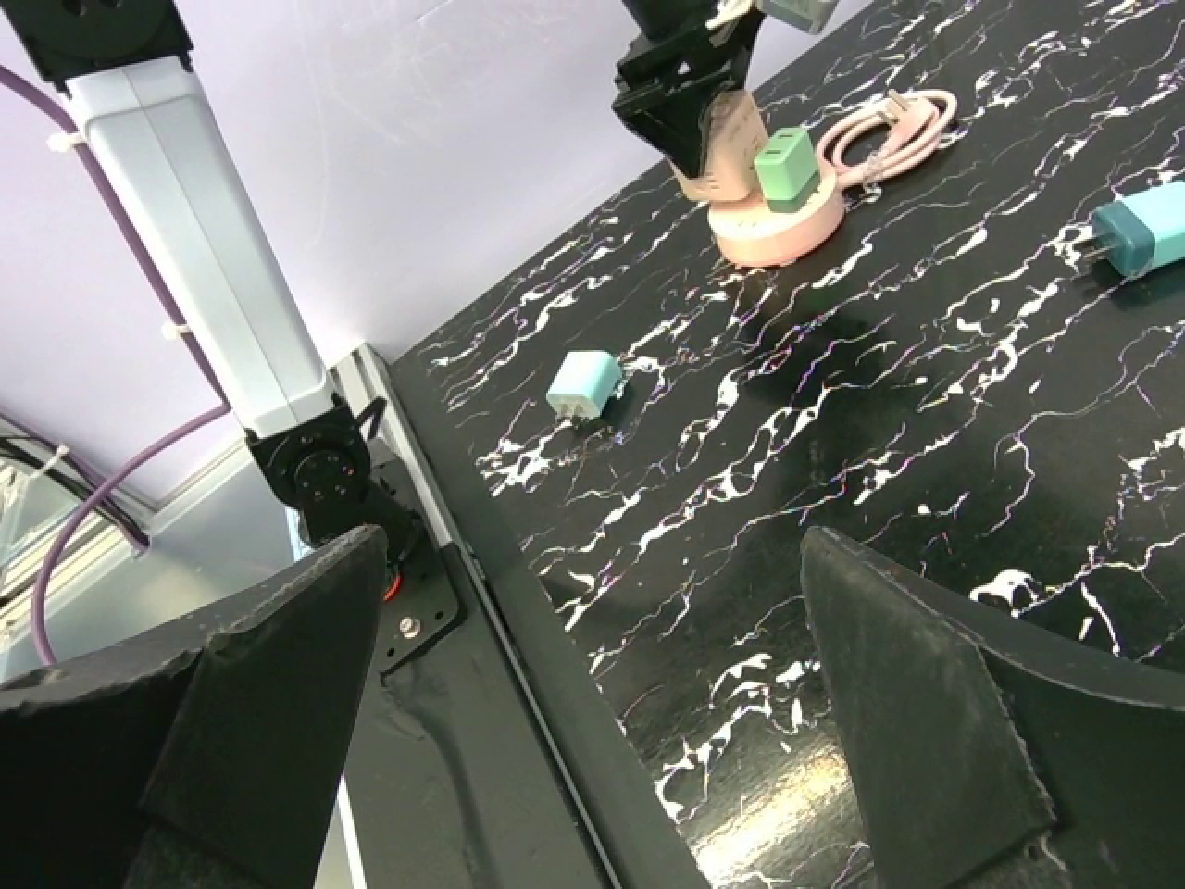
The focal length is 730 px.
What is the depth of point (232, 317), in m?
0.393
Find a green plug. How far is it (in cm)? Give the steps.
Position in the image: (787, 167)
Endpoints: (777, 132), (799, 209)
Size in the image = √((799 − 777)² + (209 − 132)²) = 80 px
Physical size ≈ 5.6 cm
Depth = focal length × physical size / size in the image = 730 × 5.6 / 80 = 51.1 cm
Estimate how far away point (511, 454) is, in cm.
55.4
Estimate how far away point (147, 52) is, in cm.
32.3
